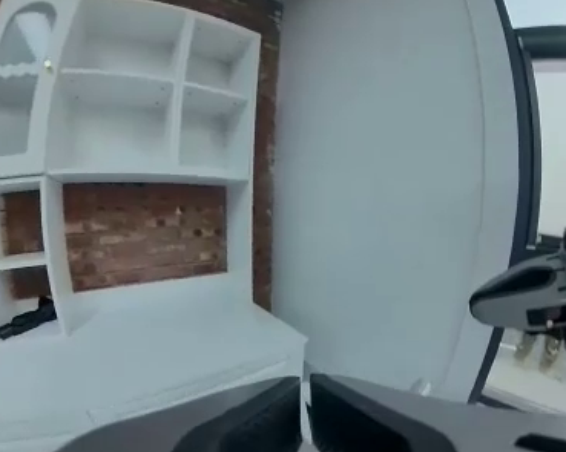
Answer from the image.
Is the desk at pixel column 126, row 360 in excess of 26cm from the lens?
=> Yes
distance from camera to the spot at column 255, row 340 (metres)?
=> 0.651m
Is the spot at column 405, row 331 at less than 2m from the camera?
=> Yes
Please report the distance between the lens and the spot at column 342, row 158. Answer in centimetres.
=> 93.4cm
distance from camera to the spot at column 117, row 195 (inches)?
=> 35.1in
